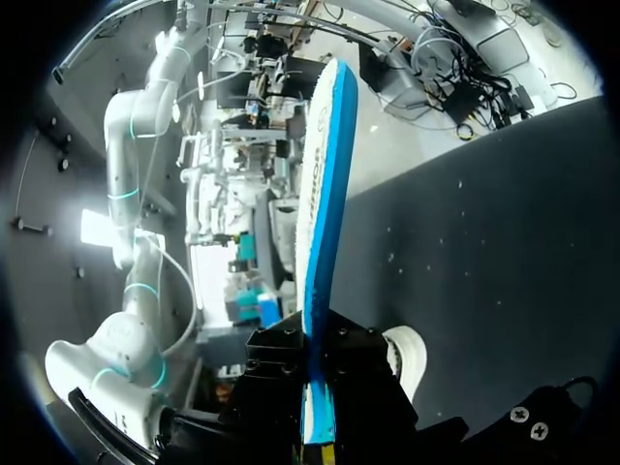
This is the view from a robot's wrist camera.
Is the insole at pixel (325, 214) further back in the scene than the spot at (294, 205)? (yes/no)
no

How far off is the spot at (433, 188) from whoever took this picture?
0.19 m

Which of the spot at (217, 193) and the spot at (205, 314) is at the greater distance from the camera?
the spot at (205, 314)

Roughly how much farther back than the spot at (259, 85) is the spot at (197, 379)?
1.47 m

